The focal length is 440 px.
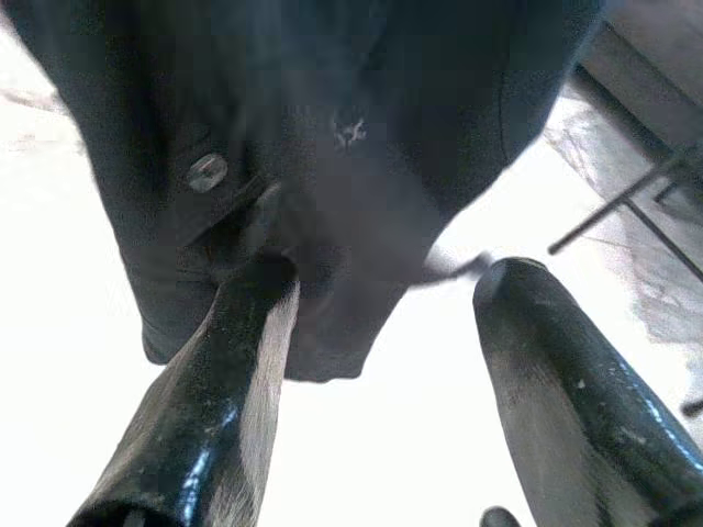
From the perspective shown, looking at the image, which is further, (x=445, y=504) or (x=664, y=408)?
(x=445, y=504)

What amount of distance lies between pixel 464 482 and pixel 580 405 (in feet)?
2.39

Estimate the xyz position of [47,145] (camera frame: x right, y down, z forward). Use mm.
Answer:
(-597, -239, 854)

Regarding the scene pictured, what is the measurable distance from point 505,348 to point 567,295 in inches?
0.59

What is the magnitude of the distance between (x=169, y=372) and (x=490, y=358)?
65 mm

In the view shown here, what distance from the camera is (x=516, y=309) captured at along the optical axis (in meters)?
0.08

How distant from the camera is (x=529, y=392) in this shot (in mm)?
73

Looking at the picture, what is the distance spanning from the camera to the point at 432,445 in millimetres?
714

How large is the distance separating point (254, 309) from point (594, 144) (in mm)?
1297

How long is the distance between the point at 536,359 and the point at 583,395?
12 mm

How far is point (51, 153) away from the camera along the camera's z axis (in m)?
0.85

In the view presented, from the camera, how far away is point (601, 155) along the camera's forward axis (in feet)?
3.69

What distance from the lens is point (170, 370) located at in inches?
2.42

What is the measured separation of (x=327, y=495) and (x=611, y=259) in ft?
2.54

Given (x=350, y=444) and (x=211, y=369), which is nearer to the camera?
(x=211, y=369)

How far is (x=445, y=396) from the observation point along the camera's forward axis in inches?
29.89

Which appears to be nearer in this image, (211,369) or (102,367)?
(211,369)

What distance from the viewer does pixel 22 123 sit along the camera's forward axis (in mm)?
868

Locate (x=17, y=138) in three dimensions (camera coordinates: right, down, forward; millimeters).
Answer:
(-654, -251, 850)

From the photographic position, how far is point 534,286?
8.3 cm

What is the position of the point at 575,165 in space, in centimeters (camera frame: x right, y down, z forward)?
(55.5, -25.4, 108.8)
